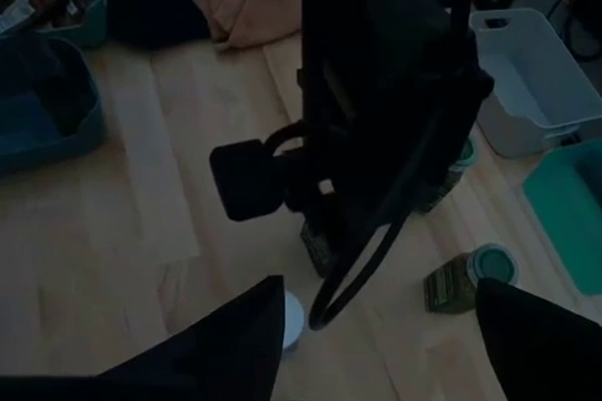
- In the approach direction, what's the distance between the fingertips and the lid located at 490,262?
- 22.2 cm
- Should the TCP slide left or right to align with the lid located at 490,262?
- Right
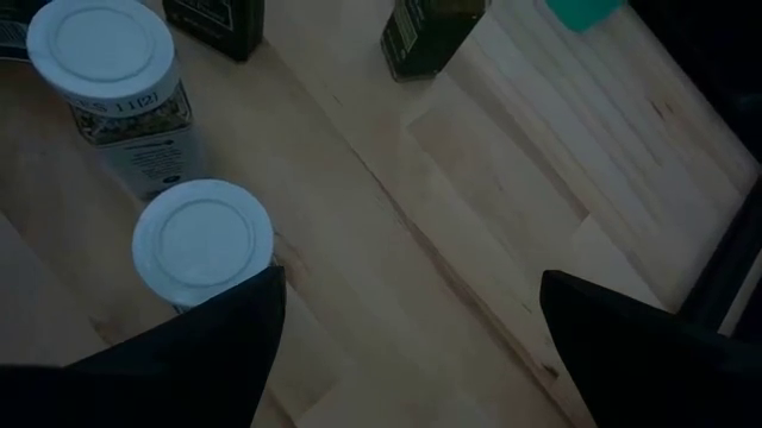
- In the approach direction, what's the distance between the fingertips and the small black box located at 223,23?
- 16.7 cm
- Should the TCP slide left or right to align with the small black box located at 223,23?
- Left
